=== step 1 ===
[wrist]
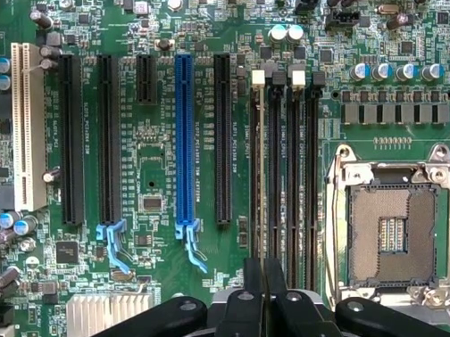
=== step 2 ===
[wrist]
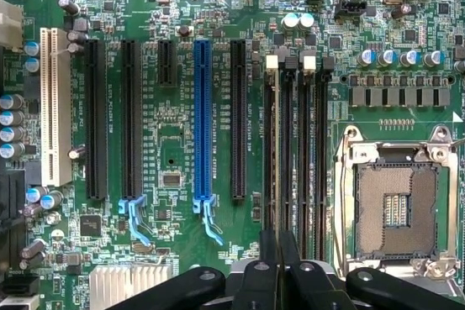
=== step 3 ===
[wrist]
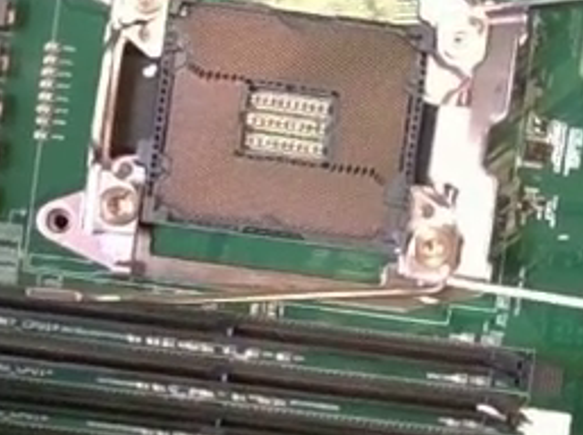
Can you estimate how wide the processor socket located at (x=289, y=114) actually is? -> 0.058 metres.
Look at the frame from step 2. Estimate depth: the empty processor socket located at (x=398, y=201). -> 0.201 metres.
